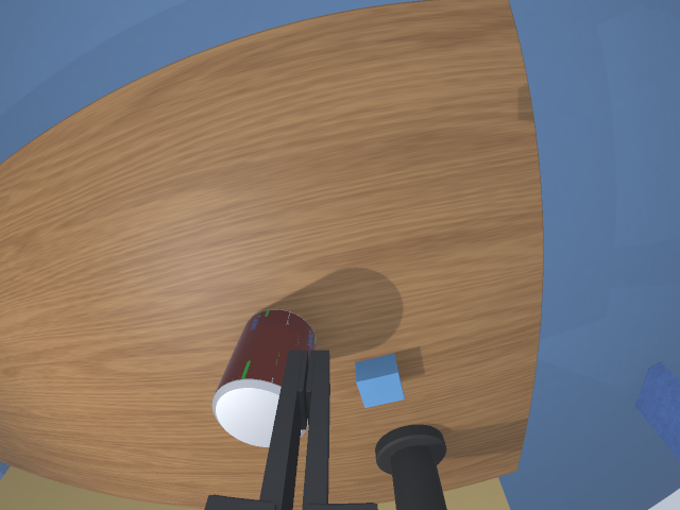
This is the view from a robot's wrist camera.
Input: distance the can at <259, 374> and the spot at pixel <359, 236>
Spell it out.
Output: One hundred forty-one millimetres
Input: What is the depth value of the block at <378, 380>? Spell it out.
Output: Three hundred twelve millimetres
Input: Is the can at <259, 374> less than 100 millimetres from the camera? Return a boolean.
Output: False
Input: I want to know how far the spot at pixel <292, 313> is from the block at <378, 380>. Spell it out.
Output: One hundred three millimetres
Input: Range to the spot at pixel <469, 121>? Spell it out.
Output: Two hundred sixty-two millimetres
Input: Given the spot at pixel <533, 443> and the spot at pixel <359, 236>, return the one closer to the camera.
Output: The spot at pixel <359, 236>
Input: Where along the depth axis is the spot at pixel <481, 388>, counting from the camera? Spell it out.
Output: Three hundred fifty-nine millimetres
